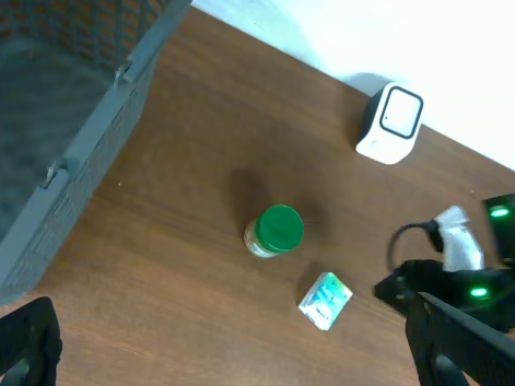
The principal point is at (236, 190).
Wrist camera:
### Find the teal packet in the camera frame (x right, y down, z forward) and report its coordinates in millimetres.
(141, 167, 548)

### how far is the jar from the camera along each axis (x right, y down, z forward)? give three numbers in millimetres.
(53, 61, 499)

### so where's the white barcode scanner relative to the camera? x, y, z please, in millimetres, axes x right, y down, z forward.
(288, -153, 640)

